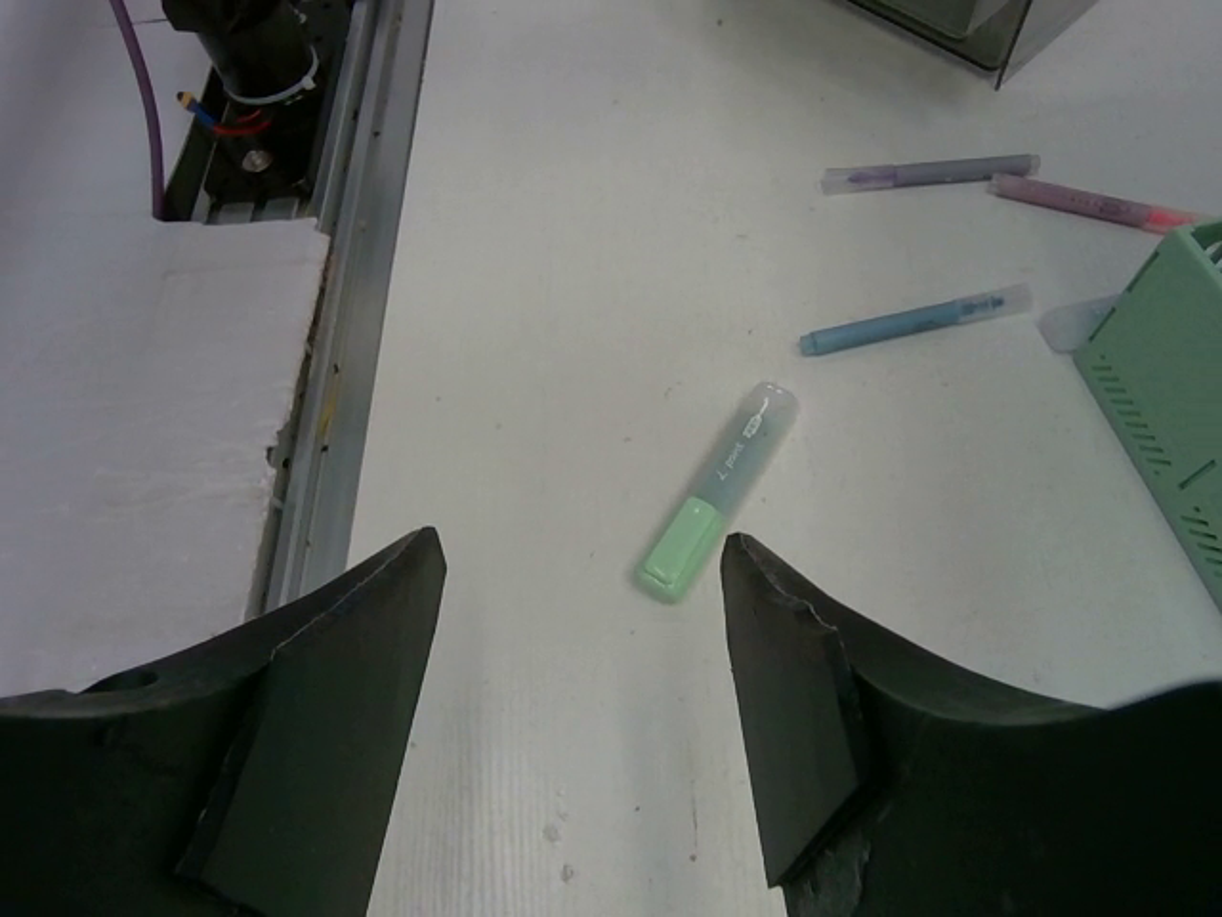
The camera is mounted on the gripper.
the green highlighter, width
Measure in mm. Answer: 23 mm
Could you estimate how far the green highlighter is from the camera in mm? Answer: 338 mm
